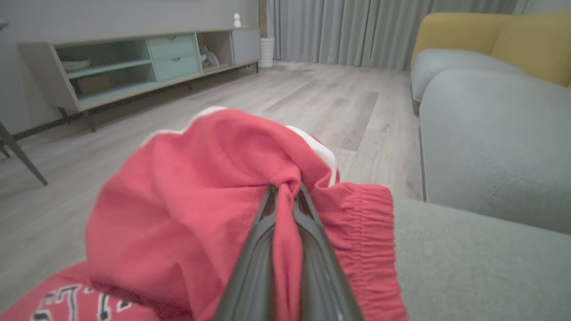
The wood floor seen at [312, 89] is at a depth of 2.1 metres.
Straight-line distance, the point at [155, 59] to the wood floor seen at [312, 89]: 1.3 metres.
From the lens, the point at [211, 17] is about 2.3 metres away.
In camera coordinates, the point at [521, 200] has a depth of 0.4 metres.
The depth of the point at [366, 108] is 1.6 metres.
